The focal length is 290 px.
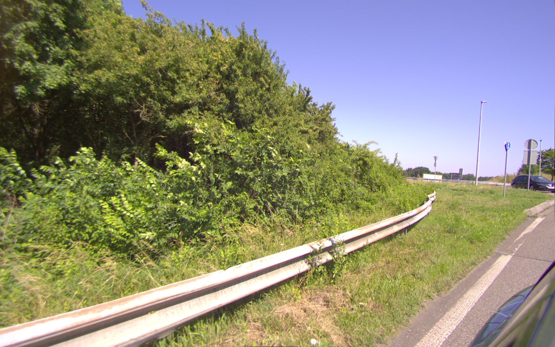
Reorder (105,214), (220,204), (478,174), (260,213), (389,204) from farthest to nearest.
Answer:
(478,174), (389,204), (260,213), (220,204), (105,214)

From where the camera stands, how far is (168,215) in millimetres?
6390

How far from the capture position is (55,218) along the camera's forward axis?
459cm

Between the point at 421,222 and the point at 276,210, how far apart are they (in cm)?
423

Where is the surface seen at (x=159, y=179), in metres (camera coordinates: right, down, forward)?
(-2.80, 0.22, 7.03)

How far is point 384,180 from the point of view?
1651 centimetres

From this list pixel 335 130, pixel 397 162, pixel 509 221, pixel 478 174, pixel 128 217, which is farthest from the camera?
pixel 478 174

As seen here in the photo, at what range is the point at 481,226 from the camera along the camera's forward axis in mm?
7298

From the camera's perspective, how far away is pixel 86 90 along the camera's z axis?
7.60 meters

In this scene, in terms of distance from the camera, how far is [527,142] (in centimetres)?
2108

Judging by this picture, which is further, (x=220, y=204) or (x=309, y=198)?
(x=309, y=198)

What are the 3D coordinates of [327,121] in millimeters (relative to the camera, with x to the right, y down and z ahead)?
(4089, -3547, 21658)

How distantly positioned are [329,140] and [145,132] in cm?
1524

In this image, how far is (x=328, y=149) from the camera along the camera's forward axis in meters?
19.2

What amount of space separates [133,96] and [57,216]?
3474mm

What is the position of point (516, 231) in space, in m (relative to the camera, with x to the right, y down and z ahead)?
(6.10, 1.48, 7.22)

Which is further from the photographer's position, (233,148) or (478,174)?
(478,174)

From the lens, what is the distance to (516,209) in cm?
1047

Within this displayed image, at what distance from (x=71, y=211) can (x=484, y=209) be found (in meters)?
12.8

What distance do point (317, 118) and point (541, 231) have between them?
51.5ft

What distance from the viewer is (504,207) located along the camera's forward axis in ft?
35.2

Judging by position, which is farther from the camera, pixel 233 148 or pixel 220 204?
pixel 233 148

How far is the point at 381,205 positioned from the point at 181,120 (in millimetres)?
8363
